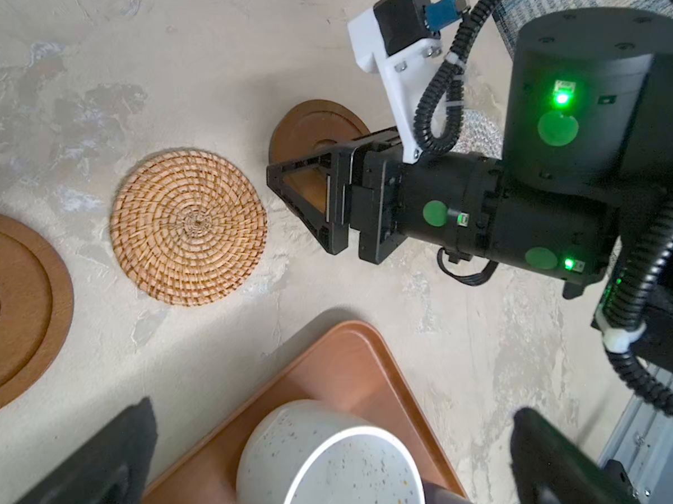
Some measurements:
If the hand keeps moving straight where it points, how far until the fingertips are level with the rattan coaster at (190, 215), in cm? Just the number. 18.5
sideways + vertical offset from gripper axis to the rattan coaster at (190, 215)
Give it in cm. 10.0 left; 3.6 down
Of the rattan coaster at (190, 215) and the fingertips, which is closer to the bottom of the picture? the fingertips
